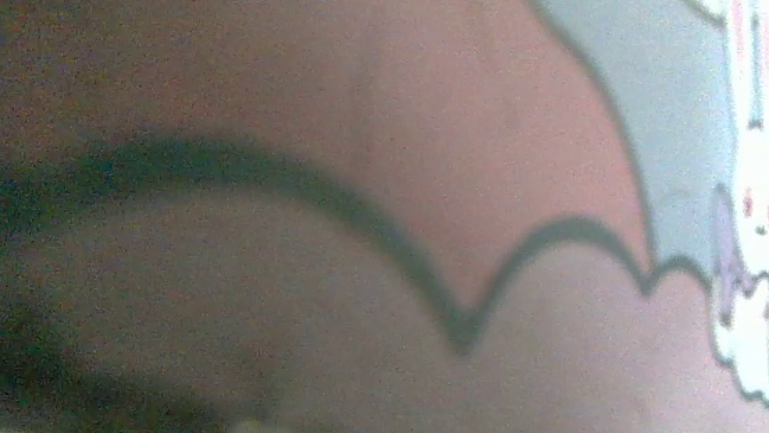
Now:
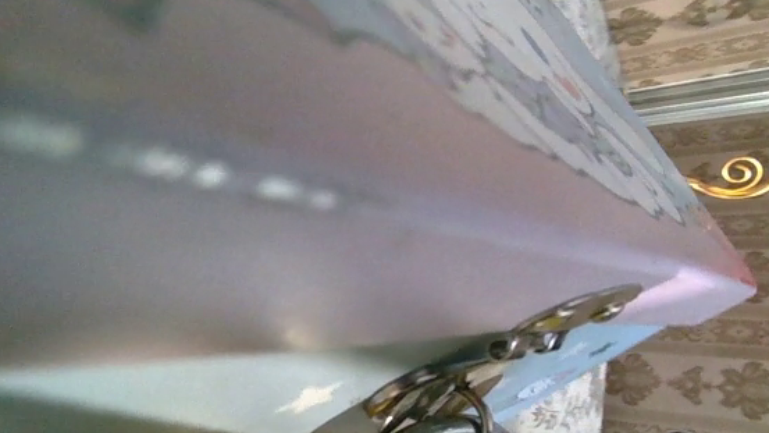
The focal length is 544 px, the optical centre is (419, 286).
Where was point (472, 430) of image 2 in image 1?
moved
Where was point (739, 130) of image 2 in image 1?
out of view
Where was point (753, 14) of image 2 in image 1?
out of view
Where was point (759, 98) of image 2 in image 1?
out of view
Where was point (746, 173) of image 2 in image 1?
out of view
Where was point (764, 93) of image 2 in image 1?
out of view
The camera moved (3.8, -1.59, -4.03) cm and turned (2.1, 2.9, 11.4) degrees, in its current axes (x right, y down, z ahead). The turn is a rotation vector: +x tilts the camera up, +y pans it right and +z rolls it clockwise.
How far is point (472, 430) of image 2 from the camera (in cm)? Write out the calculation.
In image 1: it moved, so can't triangulate
Depth ≈ 8.1 cm
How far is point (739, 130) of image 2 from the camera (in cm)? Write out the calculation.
In image 1: out of view, so can't triangulate
Depth ≈ 73.5 cm
